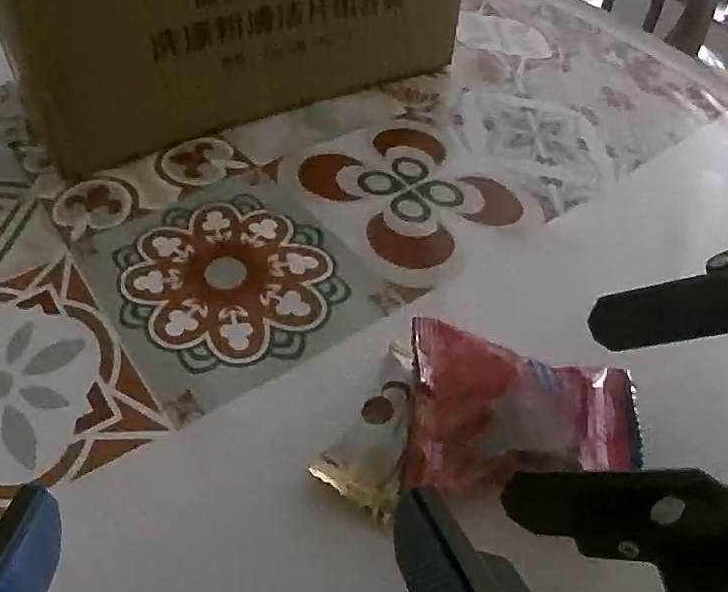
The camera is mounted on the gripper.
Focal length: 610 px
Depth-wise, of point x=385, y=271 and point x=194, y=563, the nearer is point x=194, y=563.
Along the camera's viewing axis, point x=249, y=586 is 14.3 centimetres out.
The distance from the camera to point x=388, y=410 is 17.2 centimetres.
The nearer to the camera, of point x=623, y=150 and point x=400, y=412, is point x=400, y=412.
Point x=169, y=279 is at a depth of 21.4 centimetres.
